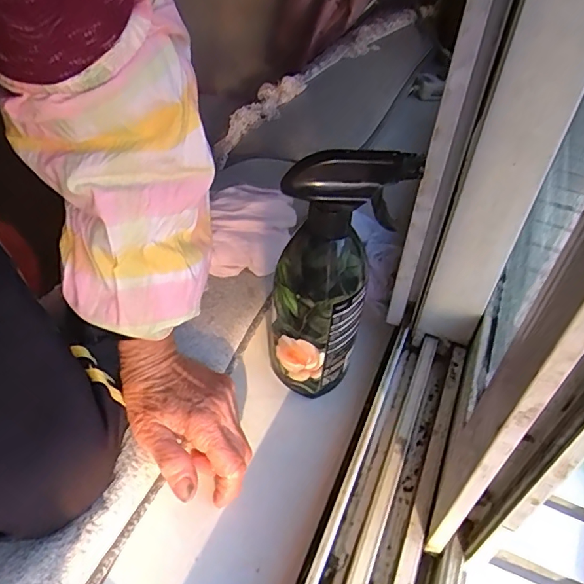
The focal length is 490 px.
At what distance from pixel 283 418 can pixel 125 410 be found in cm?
13.4

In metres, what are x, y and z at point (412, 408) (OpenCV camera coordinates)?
(0.096, 0.093, 0.389)

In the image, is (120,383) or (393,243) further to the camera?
(393,243)

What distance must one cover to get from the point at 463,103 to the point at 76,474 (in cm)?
33.5

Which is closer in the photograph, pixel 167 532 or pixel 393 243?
pixel 167 532

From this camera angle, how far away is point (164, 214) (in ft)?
1.021

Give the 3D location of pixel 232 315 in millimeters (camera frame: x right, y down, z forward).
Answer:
(-55, 22, 452)

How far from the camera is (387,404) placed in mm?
416

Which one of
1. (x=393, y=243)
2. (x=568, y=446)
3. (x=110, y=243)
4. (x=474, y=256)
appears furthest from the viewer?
(x=393, y=243)

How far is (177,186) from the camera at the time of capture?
0.316 m

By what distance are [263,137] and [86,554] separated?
588 mm

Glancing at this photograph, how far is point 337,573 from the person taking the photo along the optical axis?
1.049ft

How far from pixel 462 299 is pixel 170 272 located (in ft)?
0.787

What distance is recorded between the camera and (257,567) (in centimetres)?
34.1

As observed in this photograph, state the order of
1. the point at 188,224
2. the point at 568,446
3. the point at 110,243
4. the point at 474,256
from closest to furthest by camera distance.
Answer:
1. the point at 568,446
2. the point at 110,243
3. the point at 188,224
4. the point at 474,256

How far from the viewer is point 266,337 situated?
1.613ft

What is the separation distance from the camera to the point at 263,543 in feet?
1.151

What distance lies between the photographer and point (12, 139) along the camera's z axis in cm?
30.6

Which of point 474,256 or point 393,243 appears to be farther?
point 393,243

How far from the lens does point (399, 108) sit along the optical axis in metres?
0.954

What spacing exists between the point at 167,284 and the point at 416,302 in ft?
0.777

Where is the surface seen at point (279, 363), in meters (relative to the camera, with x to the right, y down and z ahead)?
(-0.011, 0.063, 0.432)

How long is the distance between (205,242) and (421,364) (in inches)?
8.25
